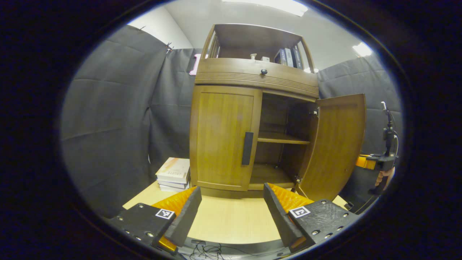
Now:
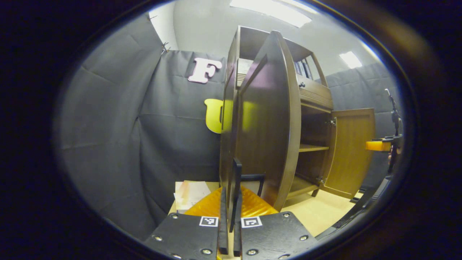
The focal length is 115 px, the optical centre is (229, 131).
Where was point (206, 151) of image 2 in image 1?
hidden
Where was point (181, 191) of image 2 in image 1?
[167, 164]
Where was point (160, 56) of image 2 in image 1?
[165, 56]
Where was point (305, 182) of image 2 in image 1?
[284, 177]
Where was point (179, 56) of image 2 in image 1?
[181, 54]
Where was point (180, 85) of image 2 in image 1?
[182, 79]
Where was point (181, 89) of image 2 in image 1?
[183, 83]
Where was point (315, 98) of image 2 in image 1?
[287, 85]
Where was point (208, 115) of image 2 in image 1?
hidden
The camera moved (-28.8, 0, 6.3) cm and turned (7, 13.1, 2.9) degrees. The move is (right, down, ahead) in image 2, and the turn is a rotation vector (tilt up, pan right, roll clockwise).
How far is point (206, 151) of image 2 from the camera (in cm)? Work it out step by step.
Match in image 1: hidden, so can't triangulate
Estimated depth: about 86.8 cm
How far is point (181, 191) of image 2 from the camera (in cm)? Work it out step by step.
Match in image 1: (167, 164)
Lens distortion: too large to triangulate
Estimated depth: about 45.7 cm
